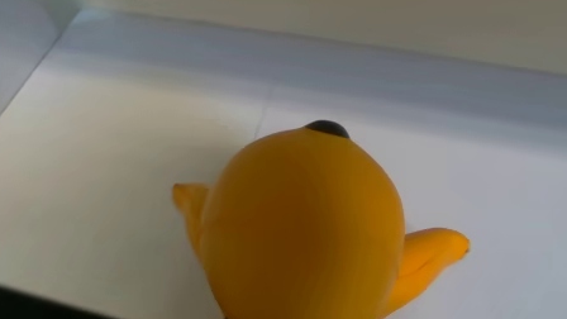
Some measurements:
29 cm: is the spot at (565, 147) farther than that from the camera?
no
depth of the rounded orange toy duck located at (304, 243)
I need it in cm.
7.2 cm
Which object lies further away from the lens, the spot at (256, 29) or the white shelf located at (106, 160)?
the spot at (256, 29)
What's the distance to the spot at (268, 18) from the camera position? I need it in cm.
27.0 cm
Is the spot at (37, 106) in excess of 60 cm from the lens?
no
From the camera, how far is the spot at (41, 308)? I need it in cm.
21.5 cm
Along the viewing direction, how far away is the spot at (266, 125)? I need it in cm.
23.8 cm
